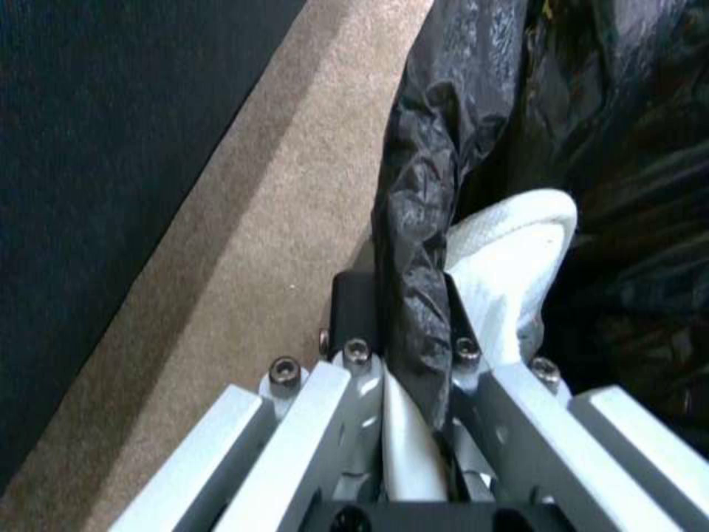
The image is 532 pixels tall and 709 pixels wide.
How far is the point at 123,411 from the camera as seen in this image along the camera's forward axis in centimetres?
35.2

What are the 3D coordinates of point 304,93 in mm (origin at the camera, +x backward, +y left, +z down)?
(-543, 73, -194)

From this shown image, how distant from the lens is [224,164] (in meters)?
0.468

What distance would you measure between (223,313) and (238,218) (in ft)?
0.310

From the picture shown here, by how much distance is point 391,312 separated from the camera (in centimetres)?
10.1

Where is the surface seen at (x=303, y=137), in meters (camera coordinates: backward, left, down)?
(-0.516, 0.071, -0.136)

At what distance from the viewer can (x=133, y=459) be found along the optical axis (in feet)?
1.123

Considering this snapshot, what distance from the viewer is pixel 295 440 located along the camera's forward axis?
7.2 cm

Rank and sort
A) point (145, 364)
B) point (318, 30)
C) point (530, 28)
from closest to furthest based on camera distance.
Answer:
point (530, 28), point (145, 364), point (318, 30)

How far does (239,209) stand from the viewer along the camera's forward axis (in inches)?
17.86

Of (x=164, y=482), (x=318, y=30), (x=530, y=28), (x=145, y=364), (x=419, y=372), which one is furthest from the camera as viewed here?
(x=318, y=30)

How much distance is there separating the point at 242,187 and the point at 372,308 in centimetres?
39.2

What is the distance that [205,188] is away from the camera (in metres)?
0.450

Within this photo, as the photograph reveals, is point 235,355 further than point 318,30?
No

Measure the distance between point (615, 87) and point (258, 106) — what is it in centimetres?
45.6

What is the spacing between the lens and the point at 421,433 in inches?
3.57

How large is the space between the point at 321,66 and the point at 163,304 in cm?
35.8

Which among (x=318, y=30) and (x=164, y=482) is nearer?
(x=164, y=482)

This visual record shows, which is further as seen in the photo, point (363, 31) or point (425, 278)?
point (363, 31)

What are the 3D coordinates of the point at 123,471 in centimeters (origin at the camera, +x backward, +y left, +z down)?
(-33.7, 21.7, 14.6)

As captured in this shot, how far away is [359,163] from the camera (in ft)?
1.736

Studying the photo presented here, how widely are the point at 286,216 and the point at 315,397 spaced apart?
401 millimetres
